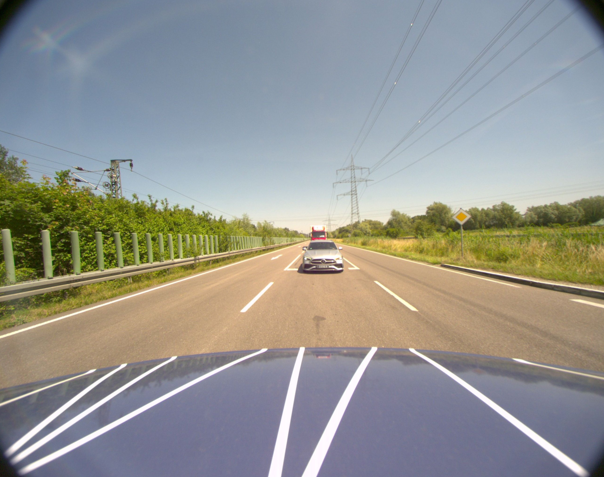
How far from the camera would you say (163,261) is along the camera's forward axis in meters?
9.21

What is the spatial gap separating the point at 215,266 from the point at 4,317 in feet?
28.3

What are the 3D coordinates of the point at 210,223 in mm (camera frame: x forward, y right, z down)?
(20316, -8745, -1389)

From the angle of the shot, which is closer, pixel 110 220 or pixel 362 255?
pixel 110 220

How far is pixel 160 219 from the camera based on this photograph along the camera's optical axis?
14.4 metres

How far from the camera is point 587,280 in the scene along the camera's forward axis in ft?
19.0

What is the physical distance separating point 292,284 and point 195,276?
18.0ft

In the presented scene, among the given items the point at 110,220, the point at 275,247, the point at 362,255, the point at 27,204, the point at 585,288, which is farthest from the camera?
the point at 275,247

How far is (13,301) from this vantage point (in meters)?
4.51

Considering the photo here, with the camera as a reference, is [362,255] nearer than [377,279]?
No

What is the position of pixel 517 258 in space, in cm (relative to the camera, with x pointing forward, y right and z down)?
(955, 965, 91)

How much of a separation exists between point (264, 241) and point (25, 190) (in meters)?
20.6

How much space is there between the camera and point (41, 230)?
7.62 metres

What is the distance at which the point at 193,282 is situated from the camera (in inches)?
347

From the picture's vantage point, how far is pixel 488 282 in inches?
291

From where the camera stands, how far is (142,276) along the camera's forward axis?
7.83 m

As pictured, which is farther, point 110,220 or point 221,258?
point 221,258

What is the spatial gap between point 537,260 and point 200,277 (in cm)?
1429

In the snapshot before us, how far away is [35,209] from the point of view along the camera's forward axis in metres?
7.08

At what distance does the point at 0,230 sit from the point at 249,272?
8.66 meters

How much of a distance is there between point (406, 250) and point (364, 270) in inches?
476

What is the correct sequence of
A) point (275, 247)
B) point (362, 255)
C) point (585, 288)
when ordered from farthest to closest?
point (275, 247) > point (362, 255) > point (585, 288)

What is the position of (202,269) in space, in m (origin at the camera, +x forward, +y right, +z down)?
(11.40, -5.35, 1.68)
